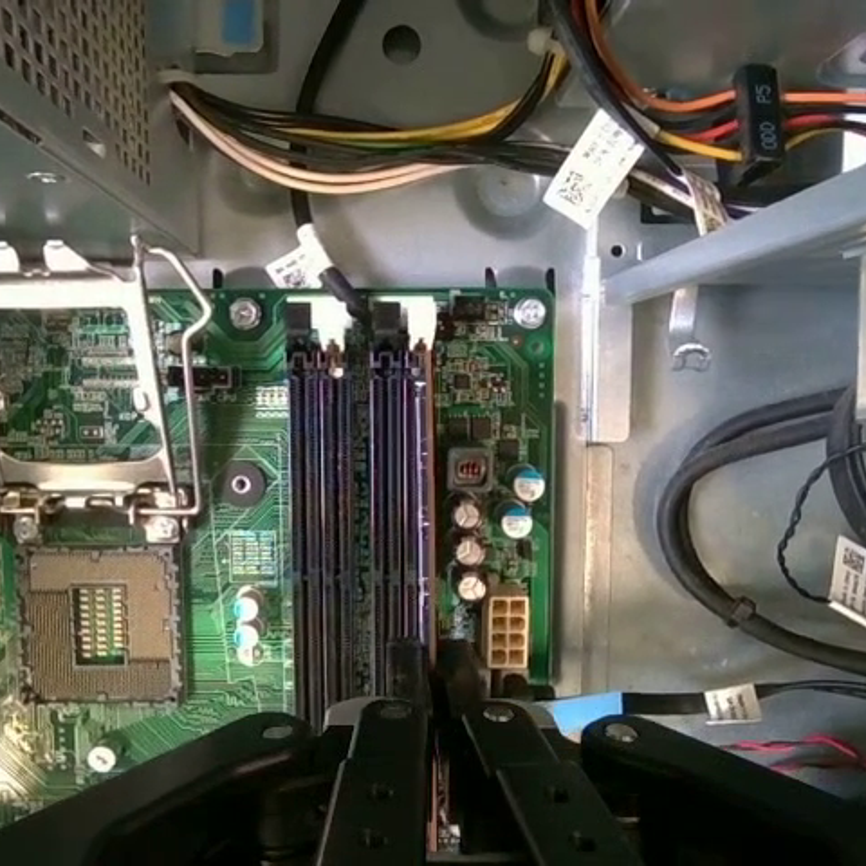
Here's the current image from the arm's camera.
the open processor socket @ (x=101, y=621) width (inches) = 1.6
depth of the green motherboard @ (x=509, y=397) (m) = 0.184
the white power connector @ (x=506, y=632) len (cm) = 2.0
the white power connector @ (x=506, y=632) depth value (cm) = 17.7
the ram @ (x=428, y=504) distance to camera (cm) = 17.4
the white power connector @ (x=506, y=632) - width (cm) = 1.2
